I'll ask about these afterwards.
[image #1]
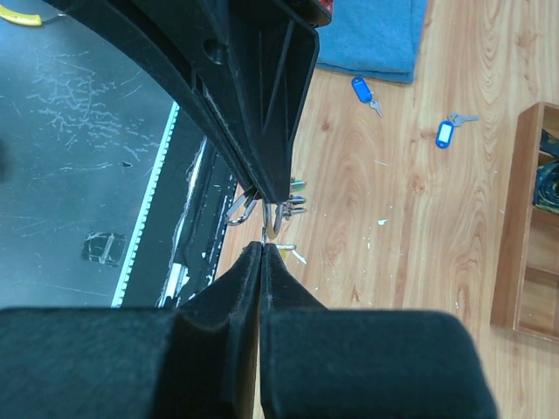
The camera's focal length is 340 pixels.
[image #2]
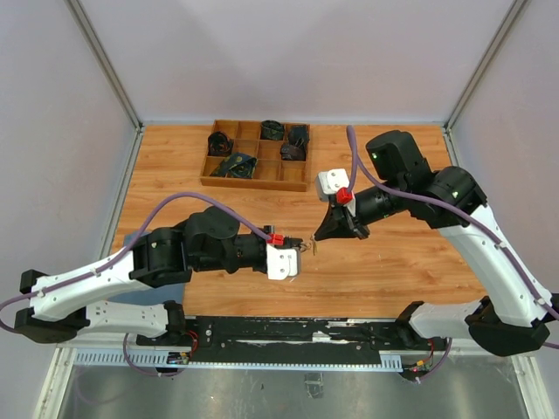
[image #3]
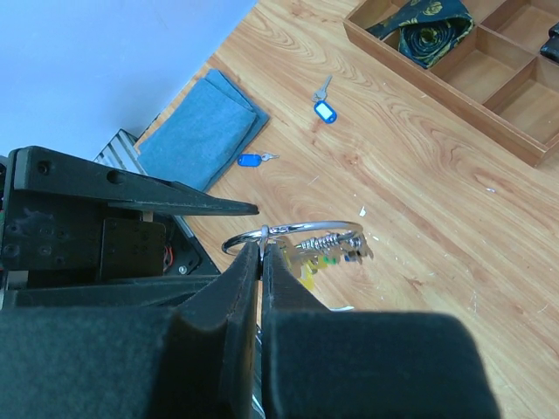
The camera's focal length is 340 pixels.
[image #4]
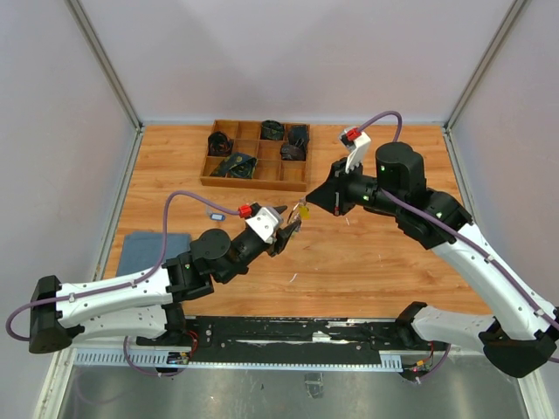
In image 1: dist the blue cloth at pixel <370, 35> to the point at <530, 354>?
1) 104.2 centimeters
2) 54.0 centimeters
2) 54.0 centimeters
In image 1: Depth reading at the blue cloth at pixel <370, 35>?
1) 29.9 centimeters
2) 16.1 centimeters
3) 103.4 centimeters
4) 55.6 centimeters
4) 55.6 centimeters
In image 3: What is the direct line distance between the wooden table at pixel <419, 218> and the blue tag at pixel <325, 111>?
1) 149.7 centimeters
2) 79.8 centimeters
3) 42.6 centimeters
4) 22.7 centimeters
4) 22.7 centimeters
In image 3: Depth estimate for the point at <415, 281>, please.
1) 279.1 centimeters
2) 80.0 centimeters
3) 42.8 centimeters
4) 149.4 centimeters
3) 42.8 centimeters
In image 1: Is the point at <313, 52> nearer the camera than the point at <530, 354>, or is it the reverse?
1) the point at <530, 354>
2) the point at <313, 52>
2) the point at <313, 52>
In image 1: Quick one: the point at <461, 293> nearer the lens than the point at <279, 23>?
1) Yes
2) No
2) No
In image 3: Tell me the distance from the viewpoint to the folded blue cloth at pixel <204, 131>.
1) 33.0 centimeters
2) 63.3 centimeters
2) 63.3 centimeters
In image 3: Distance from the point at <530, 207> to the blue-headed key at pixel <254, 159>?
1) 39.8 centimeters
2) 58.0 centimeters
1) 39.8 centimeters
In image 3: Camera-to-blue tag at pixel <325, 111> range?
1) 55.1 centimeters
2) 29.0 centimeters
1) 55.1 centimeters
